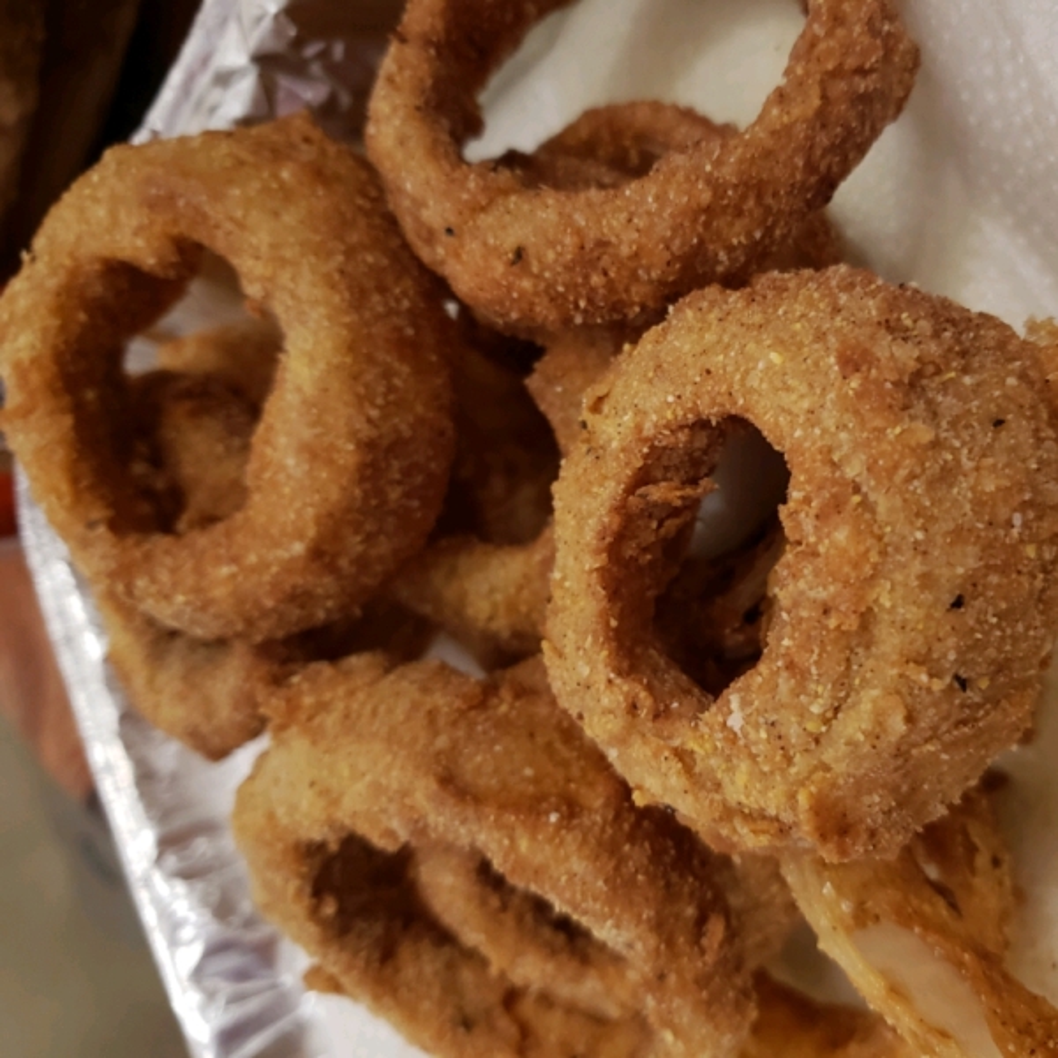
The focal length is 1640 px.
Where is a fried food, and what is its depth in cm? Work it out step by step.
Pixel: (505, 831)
Edge pixels: (272, 752), (748, 1005)
Size in pixels = √((748 − 272)² + (1005 − 752)²) = 539 px
Actual size ≈ 7.5 cm
Distance from the camera = focal length × actual size ÷ size in pixels = 1640 × 7.5 ÷ 539 = 22.8 cm
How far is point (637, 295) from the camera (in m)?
0.208
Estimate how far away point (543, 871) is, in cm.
21.7
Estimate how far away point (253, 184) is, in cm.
23.0
